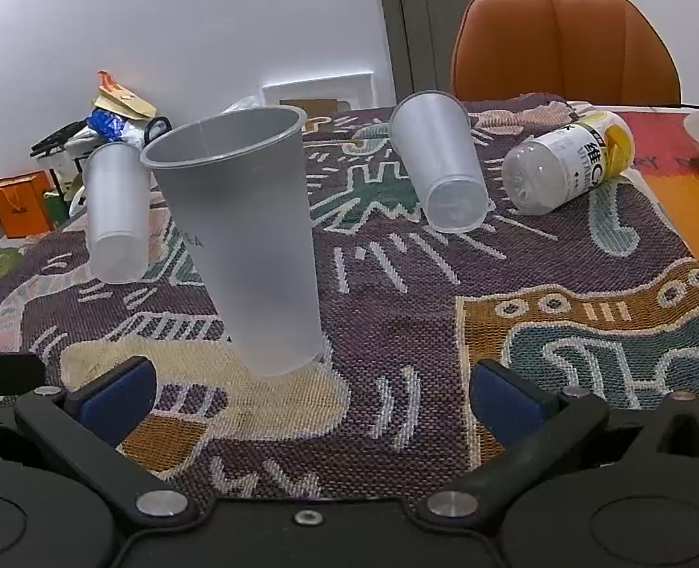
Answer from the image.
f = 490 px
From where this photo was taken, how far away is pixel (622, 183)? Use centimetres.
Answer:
Close to 38.6 centimetres.
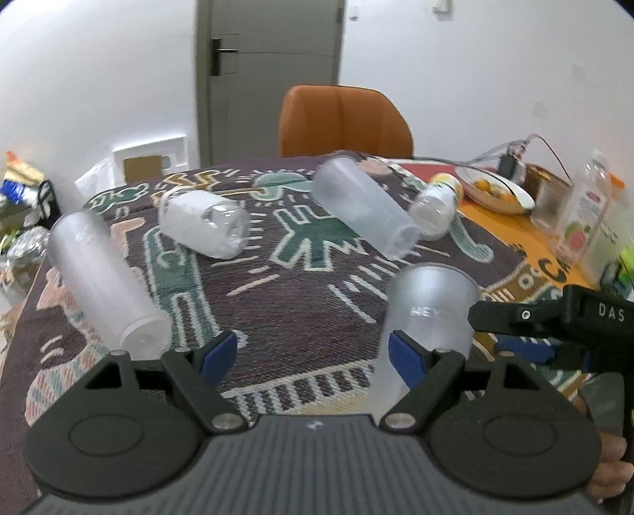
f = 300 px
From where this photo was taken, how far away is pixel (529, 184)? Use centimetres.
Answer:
Close to 62.8 centimetres.
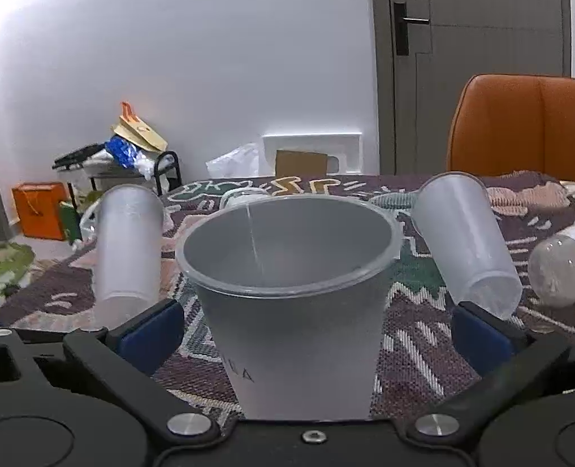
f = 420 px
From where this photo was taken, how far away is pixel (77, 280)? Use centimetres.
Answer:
Close to 43.1 centimetres.
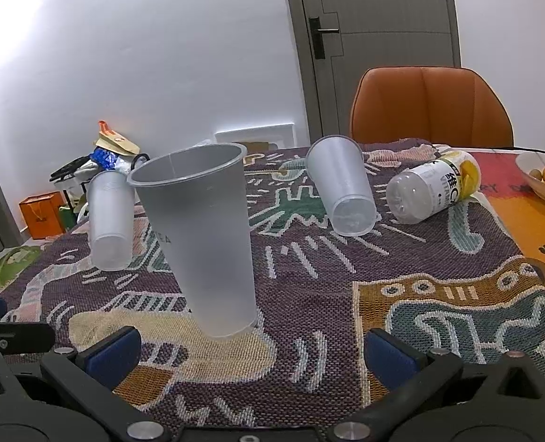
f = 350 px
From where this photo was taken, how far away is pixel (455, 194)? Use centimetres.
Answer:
Close to 38.5 centimetres.
